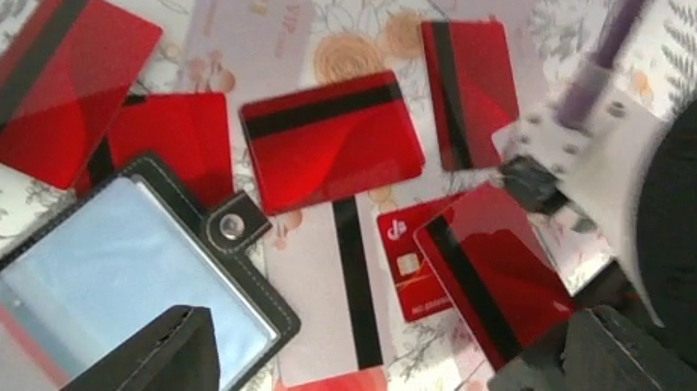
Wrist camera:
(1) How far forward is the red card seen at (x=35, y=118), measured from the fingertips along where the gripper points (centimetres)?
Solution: Approximately 17.5 cm.
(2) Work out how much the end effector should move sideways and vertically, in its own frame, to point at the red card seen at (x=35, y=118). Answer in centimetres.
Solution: It's 15.3 cm to the left and 5.1 cm down in the gripper's frame.
